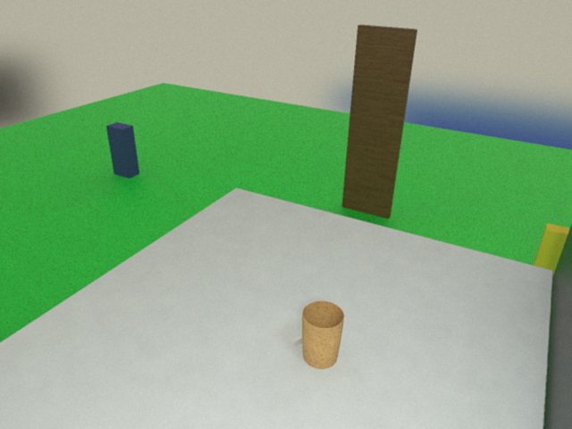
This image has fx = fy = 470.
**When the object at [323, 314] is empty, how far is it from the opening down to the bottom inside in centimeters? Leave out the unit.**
11.8

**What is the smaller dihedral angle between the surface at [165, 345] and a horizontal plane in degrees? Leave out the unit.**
0

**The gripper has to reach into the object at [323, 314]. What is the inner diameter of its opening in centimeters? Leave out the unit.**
8.7

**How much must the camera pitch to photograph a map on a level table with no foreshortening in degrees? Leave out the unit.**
62

